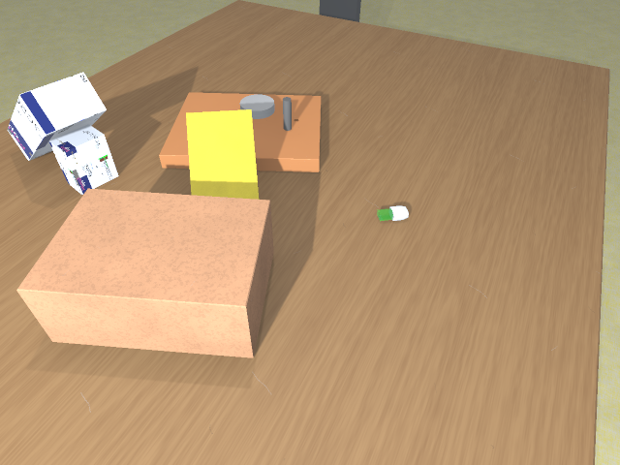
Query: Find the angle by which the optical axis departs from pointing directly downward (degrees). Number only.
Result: 46
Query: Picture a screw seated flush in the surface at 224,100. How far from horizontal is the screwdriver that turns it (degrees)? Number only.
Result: 90
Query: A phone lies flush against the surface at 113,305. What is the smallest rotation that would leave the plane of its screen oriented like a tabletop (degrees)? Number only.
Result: 90
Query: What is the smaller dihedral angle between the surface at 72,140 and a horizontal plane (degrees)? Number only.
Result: 0
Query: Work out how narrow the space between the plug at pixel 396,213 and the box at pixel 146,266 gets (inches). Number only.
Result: 4.9
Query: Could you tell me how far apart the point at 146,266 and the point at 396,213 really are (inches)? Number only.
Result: 10.5
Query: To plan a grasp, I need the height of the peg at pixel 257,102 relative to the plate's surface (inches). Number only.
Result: 0.5
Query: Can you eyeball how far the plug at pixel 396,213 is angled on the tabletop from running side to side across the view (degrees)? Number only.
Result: 11
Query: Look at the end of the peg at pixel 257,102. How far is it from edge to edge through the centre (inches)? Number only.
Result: 1.9
